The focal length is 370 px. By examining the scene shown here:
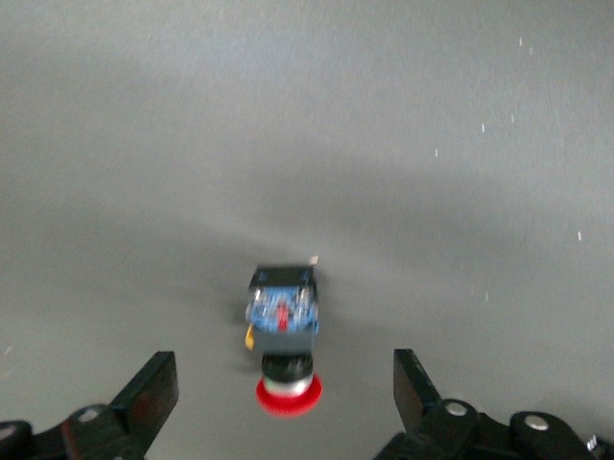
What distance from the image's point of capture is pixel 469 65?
0.17 meters

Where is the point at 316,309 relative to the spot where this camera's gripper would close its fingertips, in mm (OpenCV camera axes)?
(13, -24, 27)

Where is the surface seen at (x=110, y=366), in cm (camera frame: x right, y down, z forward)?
(-12.8, 8.5, 23.7)

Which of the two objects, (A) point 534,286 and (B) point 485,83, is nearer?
(B) point 485,83

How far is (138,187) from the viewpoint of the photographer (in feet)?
0.64

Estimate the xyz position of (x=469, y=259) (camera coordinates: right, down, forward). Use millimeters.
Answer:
(89, 14, 206)

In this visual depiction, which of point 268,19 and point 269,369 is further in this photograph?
point 269,369

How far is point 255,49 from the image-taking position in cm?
17.2

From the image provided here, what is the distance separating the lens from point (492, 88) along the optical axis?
0.576 feet

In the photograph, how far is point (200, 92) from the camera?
7.06 inches

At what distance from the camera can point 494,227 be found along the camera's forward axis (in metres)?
0.20

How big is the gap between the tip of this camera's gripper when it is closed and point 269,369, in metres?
0.04

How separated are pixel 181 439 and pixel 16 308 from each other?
5.38 inches

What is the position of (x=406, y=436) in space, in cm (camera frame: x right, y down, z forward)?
(2.3, 4.8, 8.7)

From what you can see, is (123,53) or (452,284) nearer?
(123,53)

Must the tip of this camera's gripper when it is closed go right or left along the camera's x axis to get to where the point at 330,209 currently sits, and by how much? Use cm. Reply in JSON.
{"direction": "right", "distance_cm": 2.1}

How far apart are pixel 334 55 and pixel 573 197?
0.14 meters

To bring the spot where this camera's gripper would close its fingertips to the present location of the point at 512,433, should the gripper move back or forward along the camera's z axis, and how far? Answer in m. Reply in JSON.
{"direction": "back", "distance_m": 0.067}

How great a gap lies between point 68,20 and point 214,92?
7.2 centimetres

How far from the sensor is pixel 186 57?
17.4cm

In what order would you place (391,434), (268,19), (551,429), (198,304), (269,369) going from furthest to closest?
(391,434) > (198,304) > (269,369) > (268,19) > (551,429)

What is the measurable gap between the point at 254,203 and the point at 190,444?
0.18 m

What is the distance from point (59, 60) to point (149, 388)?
0.16 metres

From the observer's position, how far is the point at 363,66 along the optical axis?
17.4 centimetres

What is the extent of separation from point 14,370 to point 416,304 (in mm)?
260

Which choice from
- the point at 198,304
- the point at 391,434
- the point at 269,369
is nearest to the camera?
the point at 269,369

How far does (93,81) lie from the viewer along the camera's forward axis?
179mm
